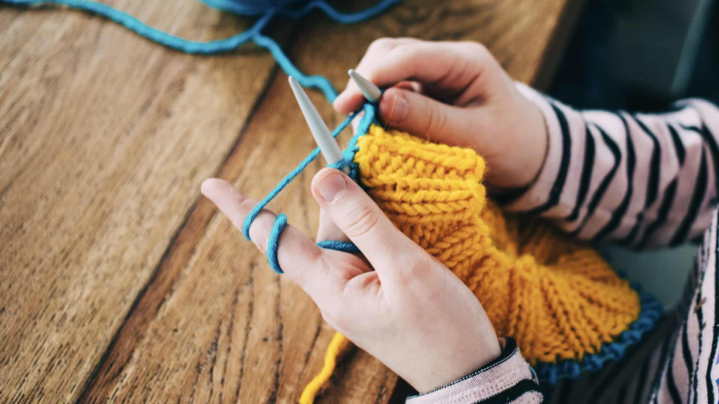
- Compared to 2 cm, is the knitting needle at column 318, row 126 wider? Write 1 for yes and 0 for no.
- 0
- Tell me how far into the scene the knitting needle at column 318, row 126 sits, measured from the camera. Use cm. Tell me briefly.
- About 25.6 cm.
